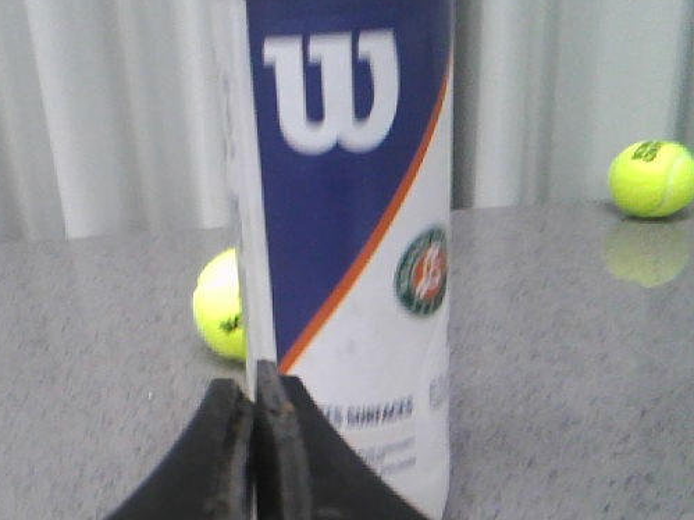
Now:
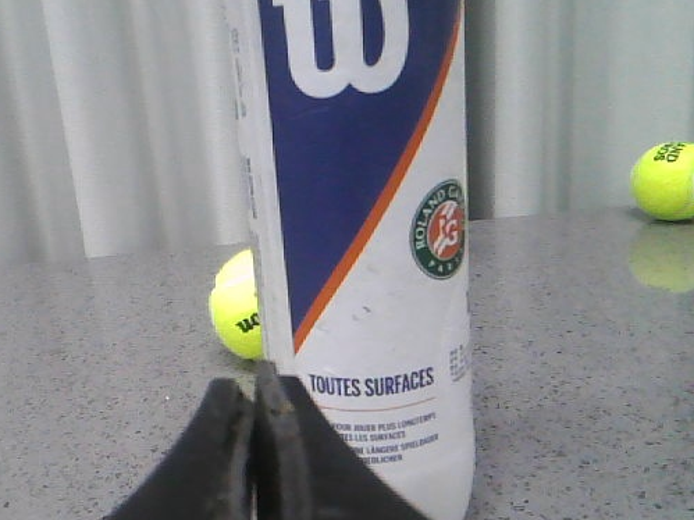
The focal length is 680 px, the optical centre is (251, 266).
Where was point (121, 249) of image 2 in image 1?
[103, 229]
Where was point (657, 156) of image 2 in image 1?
[634, 155]
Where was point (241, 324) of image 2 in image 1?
[223, 327]
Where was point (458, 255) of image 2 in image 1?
[438, 297]
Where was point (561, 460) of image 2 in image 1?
[532, 470]
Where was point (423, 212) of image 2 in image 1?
[406, 260]
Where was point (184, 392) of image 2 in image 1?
[167, 389]
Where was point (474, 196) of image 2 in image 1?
[455, 185]
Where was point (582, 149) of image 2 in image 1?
[562, 140]
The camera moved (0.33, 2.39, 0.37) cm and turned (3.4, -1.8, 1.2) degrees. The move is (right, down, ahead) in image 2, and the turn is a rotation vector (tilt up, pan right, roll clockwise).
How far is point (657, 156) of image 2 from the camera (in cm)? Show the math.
Match in image 1: (634, 155)
Lens distortion: small
With the camera's turn undone = (634, 155) rotated by (-3.4, 1.8, -1.2) degrees = (657, 186)
Parallax in y = 186 − 156 = 30 px
Pixels from centre = 186 − 266 = -80 px
Depth = (focal length × move down − pixels from centre × move ahead) ÷ parallax = (680 × 2.39 − (-80) × 0.37) ÷ 30 = (1625.2 − (-29.6)) ÷ 30 = 1654.8 ÷ 30 = 55.2 cm
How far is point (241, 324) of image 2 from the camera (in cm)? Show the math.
Match in image 1: (223, 327)
Lens distortion: small
With the camera's turn undone = (223, 327) rotated by (-3.4, 1.8, -1.2) degrees = (246, 368)
Parallax in y = 368 − 324 = 44 px
Pixels from centre = 368 − 266 = 102 px
Depth = (focal length × move down − pixels from centre × move ahead) ÷ parallax = (680 × 2.39 − 102 × 0.37) ÷ 44 = (1625.2 − 37.74) ÷ 44 = 1587.46 ÷ 44 = 36.1 cm
